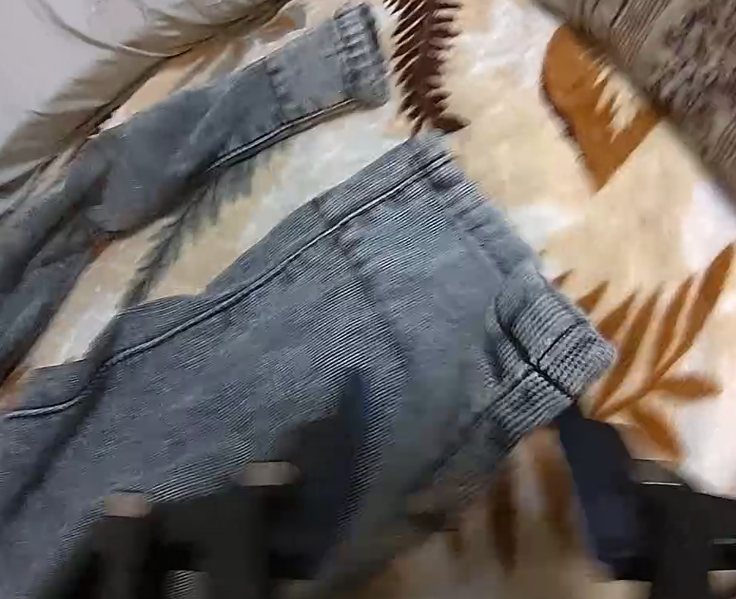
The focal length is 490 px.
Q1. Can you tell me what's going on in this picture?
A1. A grey denim-like garment lies spread out on a cream cloth with a brown and orange leaf print, with dark gripper parts blurred at the bottom of the view.

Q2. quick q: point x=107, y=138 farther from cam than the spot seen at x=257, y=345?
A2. Yes.

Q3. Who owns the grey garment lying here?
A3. The photo doesn't show who owns it.

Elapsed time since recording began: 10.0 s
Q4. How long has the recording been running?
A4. It has been running for 10.0 s.

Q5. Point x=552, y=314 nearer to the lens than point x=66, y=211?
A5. Yes.

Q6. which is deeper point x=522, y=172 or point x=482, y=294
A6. Point x=522, y=172, I'd say.

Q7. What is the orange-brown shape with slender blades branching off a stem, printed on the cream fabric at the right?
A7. Leaf

